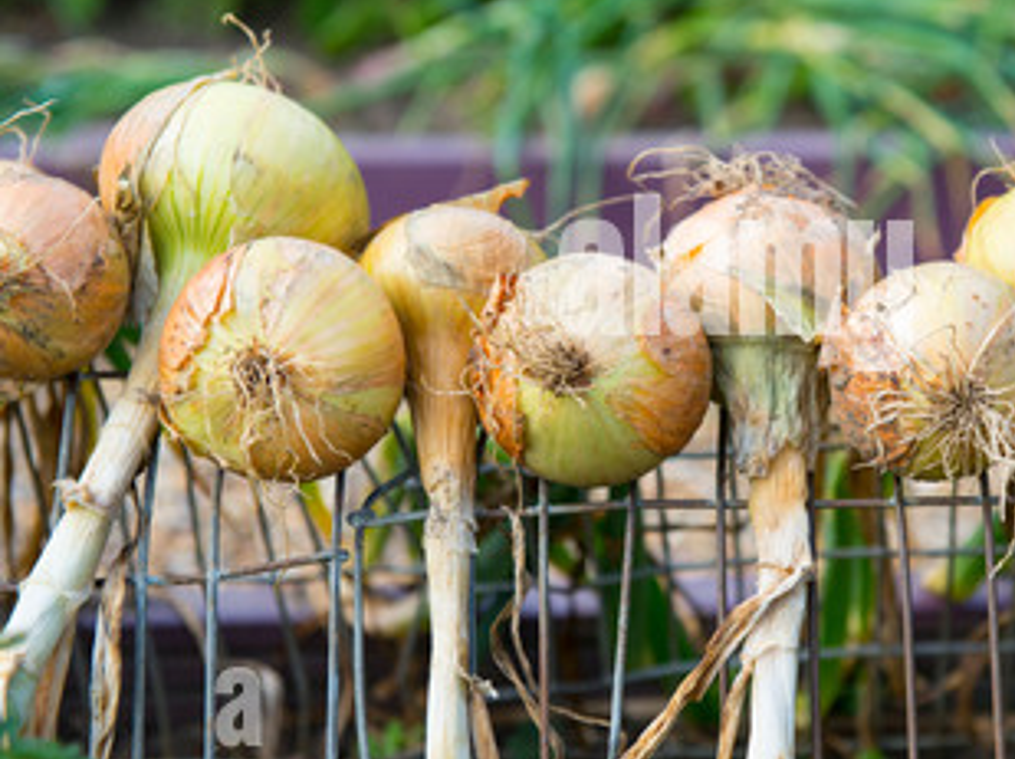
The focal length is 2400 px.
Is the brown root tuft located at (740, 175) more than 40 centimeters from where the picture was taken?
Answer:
Yes
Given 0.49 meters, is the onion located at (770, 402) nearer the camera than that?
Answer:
No
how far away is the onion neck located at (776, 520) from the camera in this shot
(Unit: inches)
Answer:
31.4
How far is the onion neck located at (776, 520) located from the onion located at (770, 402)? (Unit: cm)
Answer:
4.0
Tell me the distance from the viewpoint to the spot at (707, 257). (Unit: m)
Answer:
0.802
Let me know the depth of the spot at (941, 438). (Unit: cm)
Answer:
77.7
